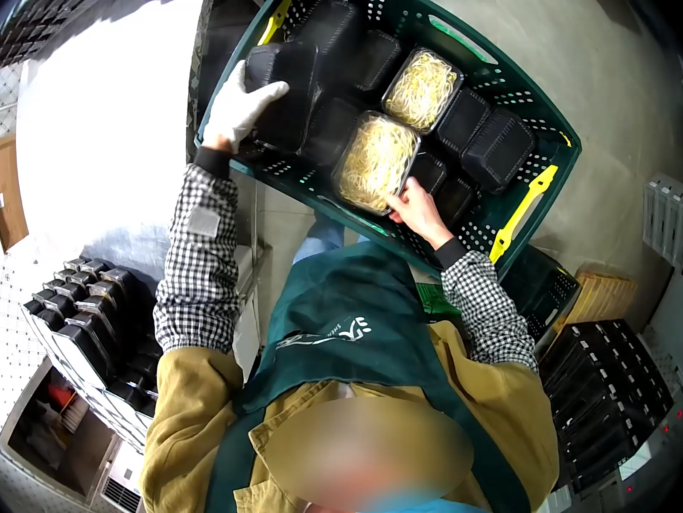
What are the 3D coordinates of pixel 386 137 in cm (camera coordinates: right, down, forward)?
(8.2, -21.5, 44.1)

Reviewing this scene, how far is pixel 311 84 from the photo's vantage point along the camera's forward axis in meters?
0.314

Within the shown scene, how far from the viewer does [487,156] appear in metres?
0.429

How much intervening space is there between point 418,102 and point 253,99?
1.147ft

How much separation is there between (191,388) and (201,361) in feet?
0.109

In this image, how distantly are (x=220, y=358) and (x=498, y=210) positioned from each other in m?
0.612

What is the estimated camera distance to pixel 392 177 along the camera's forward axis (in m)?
0.473

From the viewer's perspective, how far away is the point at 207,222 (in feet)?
0.940

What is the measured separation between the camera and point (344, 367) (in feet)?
0.832

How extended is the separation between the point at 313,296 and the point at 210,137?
1.166ft

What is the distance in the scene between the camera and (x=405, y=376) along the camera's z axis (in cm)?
24.4

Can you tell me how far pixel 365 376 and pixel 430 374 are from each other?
0.233 feet

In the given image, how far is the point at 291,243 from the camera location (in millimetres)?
1666

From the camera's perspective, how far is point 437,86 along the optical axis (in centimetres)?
43.9

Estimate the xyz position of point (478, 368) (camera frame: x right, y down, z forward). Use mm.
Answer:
(143, 115, 229)

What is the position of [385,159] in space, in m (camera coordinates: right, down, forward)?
(0.082, -0.176, 0.457)

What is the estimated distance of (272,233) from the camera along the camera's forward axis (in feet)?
4.808
